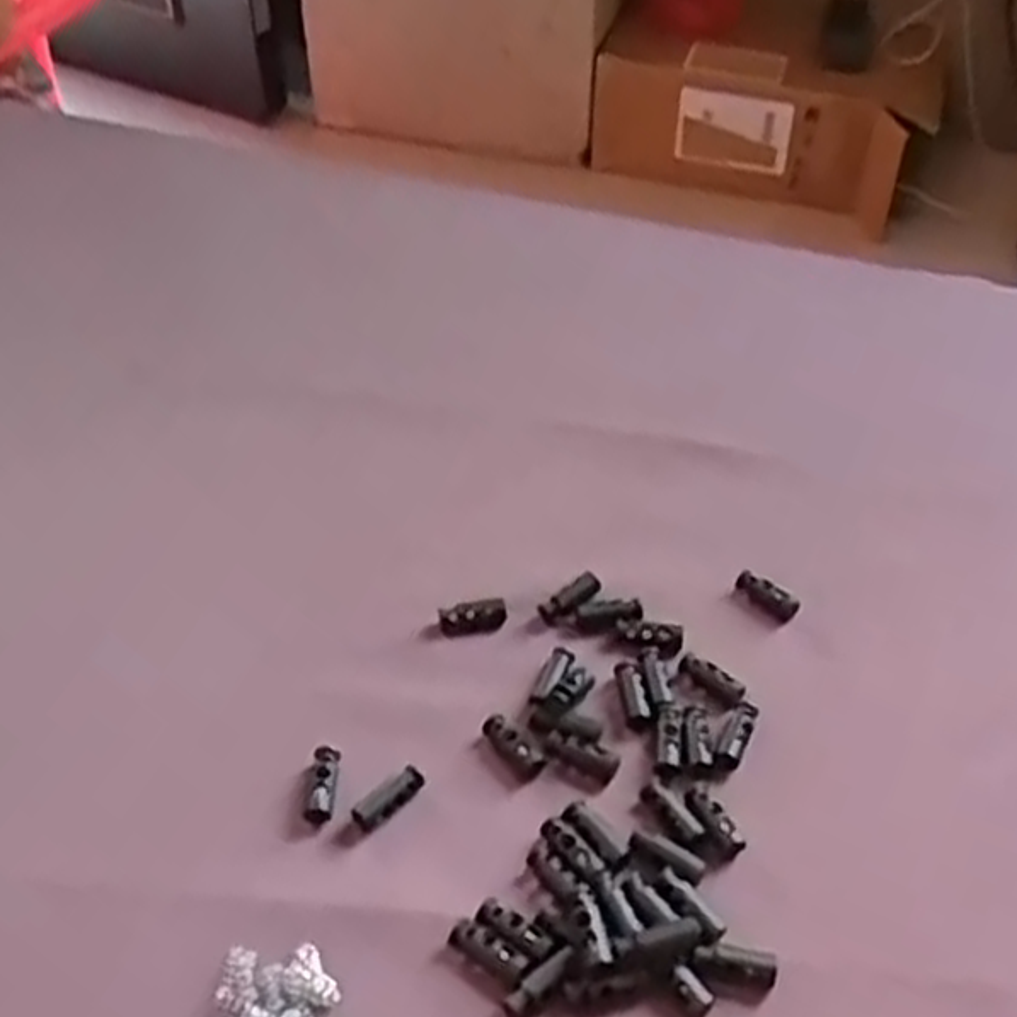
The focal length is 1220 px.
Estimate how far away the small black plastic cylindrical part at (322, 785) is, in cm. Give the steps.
Edge pixels: (327, 745), (316, 826)
True size: about 2.6 cm
Size in the image = sqrt((327 - 316)^2 + (826 - 745)^2) = 82 px
Depth = focal length * true size / size in the image = 1220 * 2.6 / 82 = 38.7 cm
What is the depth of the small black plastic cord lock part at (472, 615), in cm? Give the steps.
Edge pixels: (437, 622), (507, 613)
True size: about 2.5 cm
Size in the image = sqrt((507 - 437)^2 + (622 - 613)^2) = 71 px
Depth = focal length * true size / size in the image = 1220 * 2.5 / 71 = 43.0 cm
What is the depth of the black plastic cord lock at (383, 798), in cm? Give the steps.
Edge pixels: (355, 824), (418, 770)
True size: about 2.6 cm
Size in the image = sqrt((418 - 355)^2 + (824 - 770)^2) = 83 px
Depth = focal length * true size / size in the image = 1220 * 2.6 / 83 = 38.2 cm
